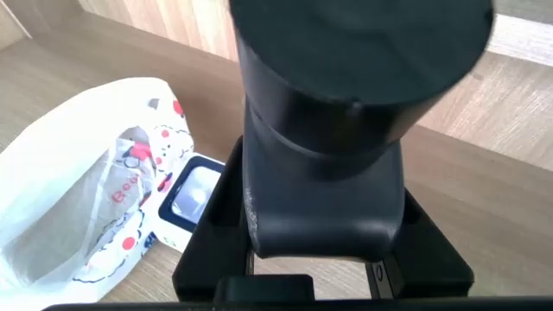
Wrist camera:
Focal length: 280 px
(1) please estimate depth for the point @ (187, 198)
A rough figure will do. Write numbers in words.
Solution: Three hundred forty-seven millimetres
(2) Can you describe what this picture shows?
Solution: A black gripper reaches over a brown wood-grain surface, with an open printed white bag and a small white device with a dark-framed screen to its left.
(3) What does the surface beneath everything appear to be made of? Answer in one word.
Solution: Wood
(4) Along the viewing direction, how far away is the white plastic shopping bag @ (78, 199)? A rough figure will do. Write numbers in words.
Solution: Four hundred six millimetres
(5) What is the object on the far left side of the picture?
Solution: It is an open white bag with a colorful cartoon-like print.
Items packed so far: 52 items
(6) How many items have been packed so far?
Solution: 52 items
